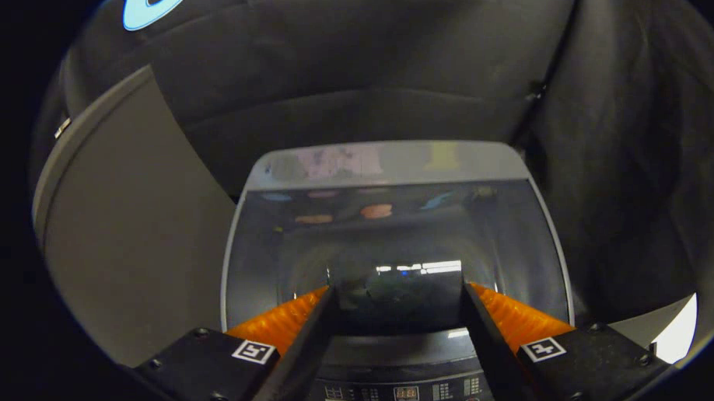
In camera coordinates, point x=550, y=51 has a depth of 0.468 meters.
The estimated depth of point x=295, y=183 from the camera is 0.293 meters.
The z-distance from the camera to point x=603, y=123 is 0.414 meters.
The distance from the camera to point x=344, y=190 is 0.281 meters.
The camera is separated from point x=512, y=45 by 0.482 meters.
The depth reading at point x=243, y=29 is 0.439 meters.
